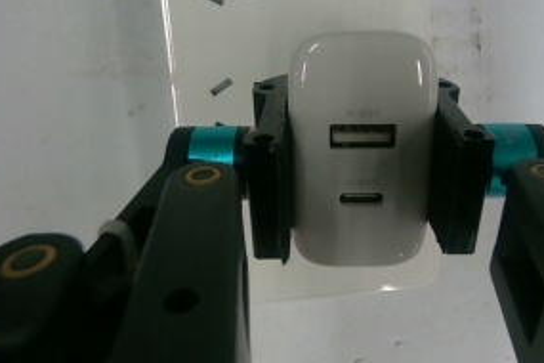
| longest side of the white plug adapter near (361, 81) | 51 mm |
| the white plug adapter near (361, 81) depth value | 85 mm |
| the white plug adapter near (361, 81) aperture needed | 29 mm |
